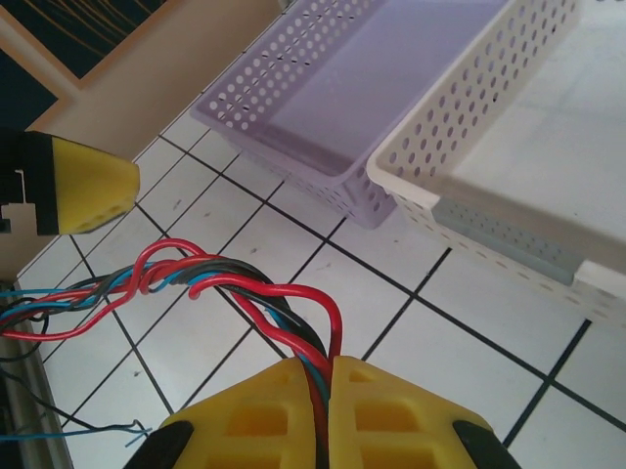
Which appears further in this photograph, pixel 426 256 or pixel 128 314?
pixel 128 314

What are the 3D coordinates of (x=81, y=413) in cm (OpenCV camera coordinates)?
(-22.4, 17.0, 37.1)

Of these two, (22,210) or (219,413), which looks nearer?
(219,413)

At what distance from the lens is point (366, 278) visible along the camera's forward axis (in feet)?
1.039

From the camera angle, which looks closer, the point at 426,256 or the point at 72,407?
the point at 426,256

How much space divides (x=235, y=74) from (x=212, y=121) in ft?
0.279

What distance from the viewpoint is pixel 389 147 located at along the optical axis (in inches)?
10.71

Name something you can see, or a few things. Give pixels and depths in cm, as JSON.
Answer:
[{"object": "white basket", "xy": [469, 126], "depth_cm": 32.5}, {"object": "worktop", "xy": [460, 342], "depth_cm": 25.9}]

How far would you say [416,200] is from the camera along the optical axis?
0.771ft

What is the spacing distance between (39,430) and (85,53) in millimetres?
515

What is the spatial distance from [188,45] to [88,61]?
163 millimetres

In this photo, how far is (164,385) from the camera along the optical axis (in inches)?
13.65

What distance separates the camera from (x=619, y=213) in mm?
256

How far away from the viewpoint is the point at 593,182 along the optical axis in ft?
0.900

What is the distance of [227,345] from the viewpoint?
1.118ft

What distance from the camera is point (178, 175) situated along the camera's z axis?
1.731 feet

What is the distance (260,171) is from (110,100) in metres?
0.347

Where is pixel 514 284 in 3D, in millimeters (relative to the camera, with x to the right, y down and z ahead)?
(139, 32, 264)
